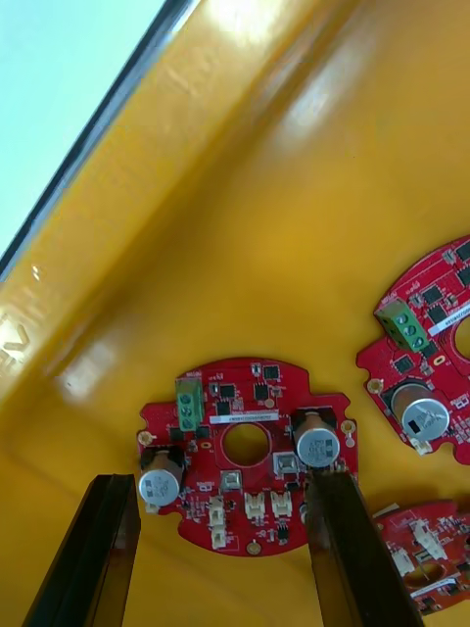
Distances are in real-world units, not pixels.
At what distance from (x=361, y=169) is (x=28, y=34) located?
12.2 cm

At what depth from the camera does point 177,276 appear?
148 mm

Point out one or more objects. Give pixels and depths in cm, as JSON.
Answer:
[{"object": "circuit board", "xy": [245, 402], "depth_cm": 15.9}]

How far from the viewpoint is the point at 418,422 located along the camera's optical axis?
0.445 feet

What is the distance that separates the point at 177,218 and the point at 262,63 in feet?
0.24

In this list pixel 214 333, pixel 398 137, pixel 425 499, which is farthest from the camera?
pixel 425 499

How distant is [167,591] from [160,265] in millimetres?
158

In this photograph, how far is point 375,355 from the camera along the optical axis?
15.0cm

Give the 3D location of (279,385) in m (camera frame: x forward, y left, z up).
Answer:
(0.157, -0.022, -0.033)

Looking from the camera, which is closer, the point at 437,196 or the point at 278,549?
the point at 437,196

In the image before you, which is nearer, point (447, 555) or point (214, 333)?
point (214, 333)

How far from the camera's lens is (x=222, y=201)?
0.455 ft

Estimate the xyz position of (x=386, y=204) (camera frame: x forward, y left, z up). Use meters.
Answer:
(0.138, -0.058, 0.036)

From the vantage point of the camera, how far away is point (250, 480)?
6.45 inches

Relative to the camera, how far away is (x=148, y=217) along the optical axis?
0.08 m

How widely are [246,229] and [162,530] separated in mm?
151

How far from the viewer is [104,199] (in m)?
0.08

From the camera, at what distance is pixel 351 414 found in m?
0.16
